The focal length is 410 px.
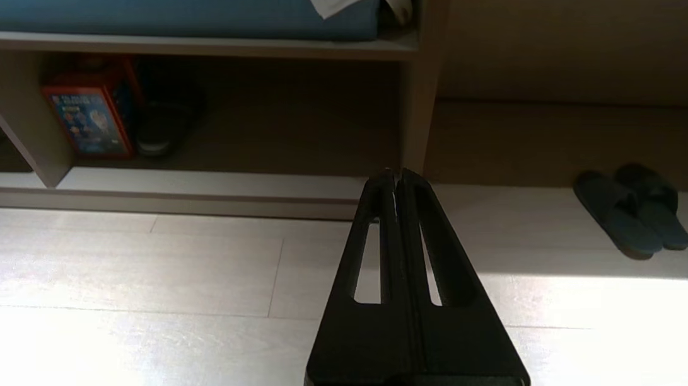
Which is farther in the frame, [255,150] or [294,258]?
[255,150]

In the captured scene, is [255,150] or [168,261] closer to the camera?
[168,261]

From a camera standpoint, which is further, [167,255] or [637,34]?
[637,34]

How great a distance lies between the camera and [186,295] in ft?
2.780

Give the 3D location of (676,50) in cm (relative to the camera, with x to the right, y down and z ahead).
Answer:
(95.6, -41.1, 113.6)

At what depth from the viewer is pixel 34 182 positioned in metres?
0.970

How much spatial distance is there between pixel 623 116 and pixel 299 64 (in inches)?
39.68

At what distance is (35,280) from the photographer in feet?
2.890

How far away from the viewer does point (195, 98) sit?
112.4 cm

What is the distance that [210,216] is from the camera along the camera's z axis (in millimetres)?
991

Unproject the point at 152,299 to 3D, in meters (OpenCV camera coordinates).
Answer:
(-0.386, 0.216, 0.842)

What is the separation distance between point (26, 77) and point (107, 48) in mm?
301

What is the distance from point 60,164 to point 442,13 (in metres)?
0.899

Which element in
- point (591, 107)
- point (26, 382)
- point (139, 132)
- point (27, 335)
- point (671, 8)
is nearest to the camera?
point (26, 382)

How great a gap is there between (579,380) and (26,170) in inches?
49.93

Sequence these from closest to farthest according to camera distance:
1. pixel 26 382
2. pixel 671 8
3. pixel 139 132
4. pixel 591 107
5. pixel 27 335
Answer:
pixel 26 382
pixel 27 335
pixel 139 132
pixel 671 8
pixel 591 107

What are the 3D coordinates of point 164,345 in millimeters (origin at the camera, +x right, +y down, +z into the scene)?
(-333, 285, 775)

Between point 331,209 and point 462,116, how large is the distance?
55.7 centimetres

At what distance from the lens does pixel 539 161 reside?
1097 mm

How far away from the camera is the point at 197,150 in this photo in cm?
104.1

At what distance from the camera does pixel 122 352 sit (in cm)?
76.8

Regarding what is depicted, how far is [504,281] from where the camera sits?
33.49 inches

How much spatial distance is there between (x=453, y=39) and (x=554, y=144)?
0.415m
